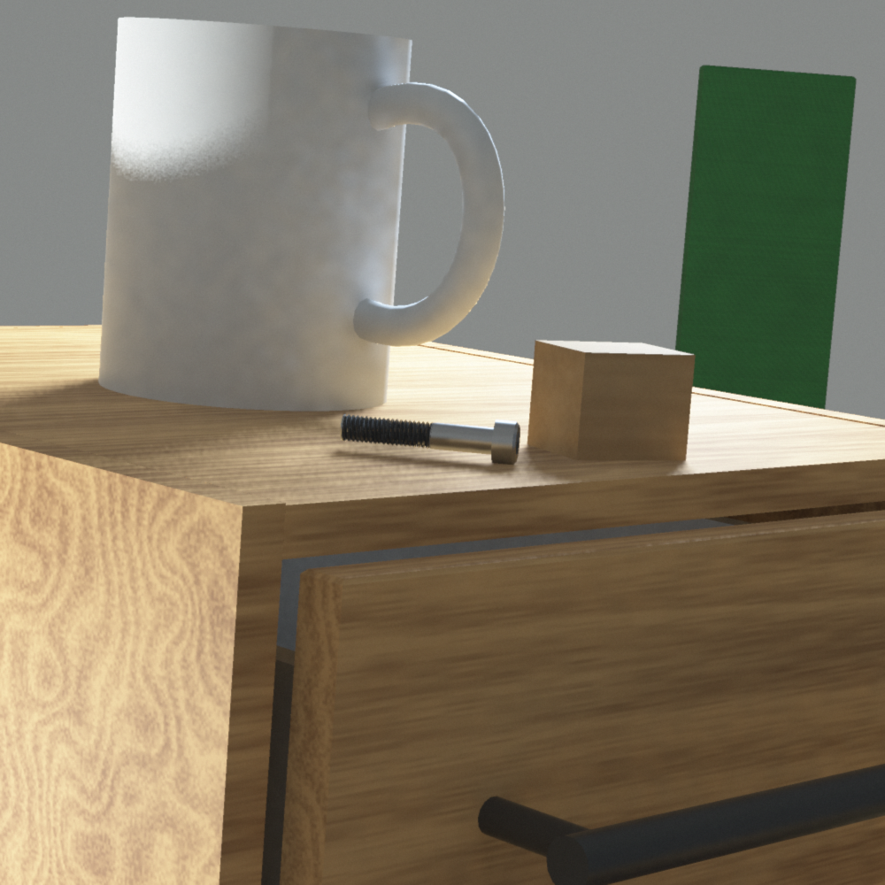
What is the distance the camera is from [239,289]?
0.577 m

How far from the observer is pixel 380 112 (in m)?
0.582

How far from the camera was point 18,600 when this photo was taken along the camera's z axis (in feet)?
1.616

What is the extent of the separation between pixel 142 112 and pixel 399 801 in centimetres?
20.1

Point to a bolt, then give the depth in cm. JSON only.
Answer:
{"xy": [437, 435], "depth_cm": 52.0}

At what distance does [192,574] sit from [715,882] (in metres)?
0.154

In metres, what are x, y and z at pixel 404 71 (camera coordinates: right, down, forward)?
(-0.009, -0.092, 0.597)

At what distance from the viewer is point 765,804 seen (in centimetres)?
48.8

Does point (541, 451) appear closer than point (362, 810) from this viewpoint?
No

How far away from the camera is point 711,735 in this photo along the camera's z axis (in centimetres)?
52.6

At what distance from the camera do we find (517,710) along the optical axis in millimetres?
482

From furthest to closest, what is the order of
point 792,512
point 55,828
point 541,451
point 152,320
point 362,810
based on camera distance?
point 792,512 → point 152,320 → point 541,451 → point 55,828 → point 362,810

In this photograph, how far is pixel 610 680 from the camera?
0.500 metres

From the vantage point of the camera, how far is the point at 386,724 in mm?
457

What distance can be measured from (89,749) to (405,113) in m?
0.183

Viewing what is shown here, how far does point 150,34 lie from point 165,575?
0.571 feet

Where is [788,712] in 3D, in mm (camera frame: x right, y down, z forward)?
(78, 61, 545)

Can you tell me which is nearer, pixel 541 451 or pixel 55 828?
pixel 55 828

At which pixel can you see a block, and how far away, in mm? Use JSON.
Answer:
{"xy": [611, 400], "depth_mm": 537}
